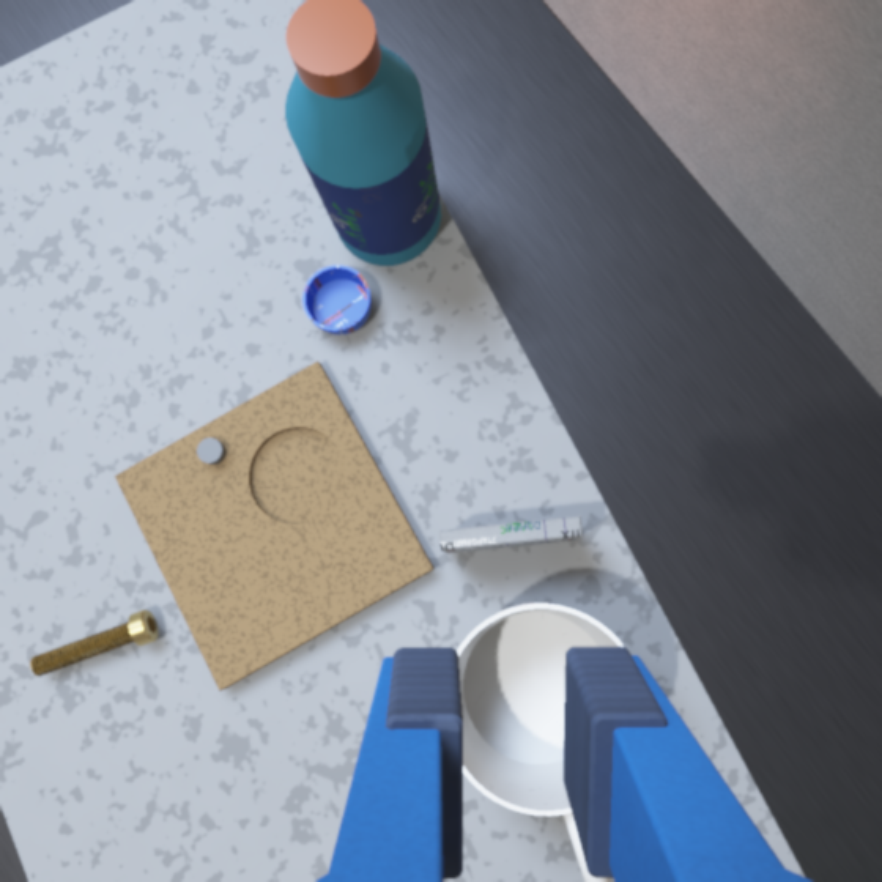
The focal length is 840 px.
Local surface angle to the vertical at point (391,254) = 0 degrees
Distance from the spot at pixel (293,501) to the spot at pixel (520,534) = 11.3 cm
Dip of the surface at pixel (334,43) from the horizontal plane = 0 degrees
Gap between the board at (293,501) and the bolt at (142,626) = 1.4 cm
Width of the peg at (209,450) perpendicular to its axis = 1.2 cm
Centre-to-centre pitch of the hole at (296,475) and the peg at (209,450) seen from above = 4.1 cm
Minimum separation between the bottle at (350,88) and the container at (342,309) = 0.9 cm
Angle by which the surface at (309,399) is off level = 0 degrees
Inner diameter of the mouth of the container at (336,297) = 3.0 cm
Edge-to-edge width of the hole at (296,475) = 4.6 cm
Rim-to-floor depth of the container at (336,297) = 1.2 cm
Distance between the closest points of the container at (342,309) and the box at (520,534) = 10.6 cm
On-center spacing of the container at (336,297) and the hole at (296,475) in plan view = 8.6 cm
